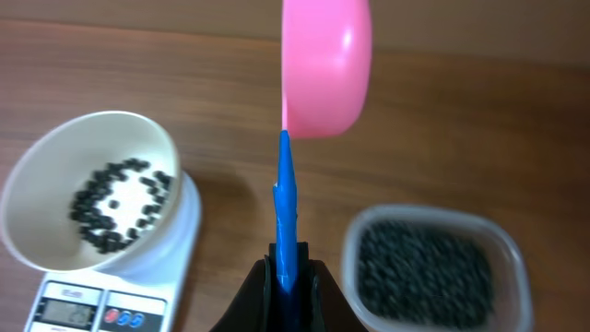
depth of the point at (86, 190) 34.8 centimeters.
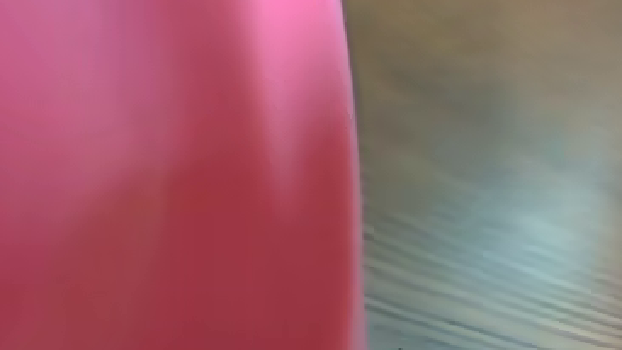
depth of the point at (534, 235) 13.1 centimeters.
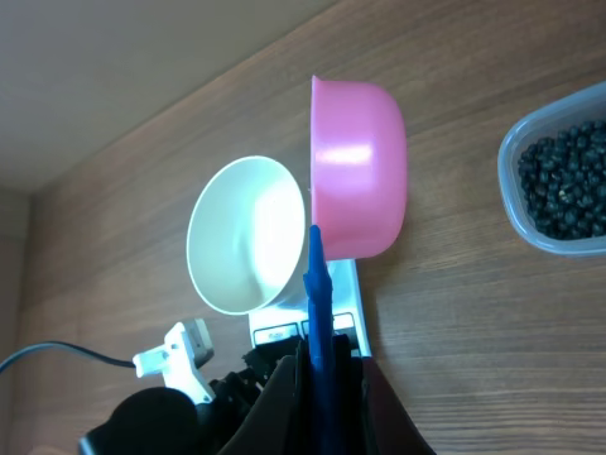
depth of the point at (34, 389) 84.3 centimeters.
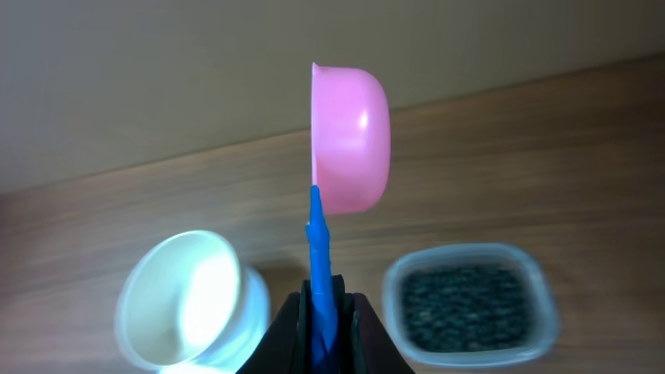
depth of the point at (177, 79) 53.8 centimeters.
